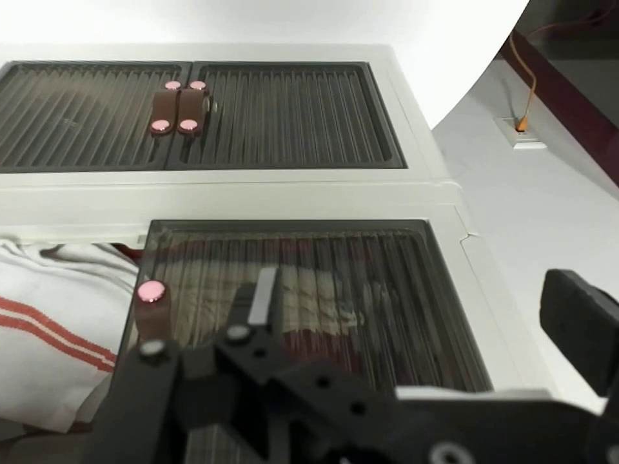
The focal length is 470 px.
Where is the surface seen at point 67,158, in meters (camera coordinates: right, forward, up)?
(-0.203, 0.402, 0.062)

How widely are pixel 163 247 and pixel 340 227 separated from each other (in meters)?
0.123

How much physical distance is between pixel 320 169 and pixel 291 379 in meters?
0.305

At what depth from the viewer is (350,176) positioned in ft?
1.230

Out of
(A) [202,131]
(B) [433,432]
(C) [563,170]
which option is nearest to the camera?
(B) [433,432]

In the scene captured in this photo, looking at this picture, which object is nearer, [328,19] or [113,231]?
[113,231]

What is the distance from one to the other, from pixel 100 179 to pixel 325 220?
18.1 centimetres

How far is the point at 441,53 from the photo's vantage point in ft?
1.924

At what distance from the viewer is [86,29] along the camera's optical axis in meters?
0.557

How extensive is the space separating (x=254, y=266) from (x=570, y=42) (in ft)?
4.508

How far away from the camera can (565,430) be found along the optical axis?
3.45 inches

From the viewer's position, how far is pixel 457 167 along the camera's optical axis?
2.931ft

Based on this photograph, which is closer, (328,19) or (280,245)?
(280,245)

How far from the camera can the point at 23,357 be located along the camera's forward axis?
395 millimetres

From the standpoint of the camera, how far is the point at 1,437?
0.477 metres

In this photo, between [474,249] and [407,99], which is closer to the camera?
[474,249]

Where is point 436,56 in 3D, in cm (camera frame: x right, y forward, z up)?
(15.9, 58.9, 22.0)

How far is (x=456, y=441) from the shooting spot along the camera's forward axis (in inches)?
2.97

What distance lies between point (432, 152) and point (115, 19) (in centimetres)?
40.3

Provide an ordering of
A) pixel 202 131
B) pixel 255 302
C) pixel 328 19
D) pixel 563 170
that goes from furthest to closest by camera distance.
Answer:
pixel 563 170 → pixel 328 19 → pixel 202 131 → pixel 255 302

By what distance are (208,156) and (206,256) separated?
0.113 metres

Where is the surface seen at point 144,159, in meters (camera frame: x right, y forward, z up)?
(-0.138, 0.400, 0.061)

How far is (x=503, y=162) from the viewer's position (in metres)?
0.901
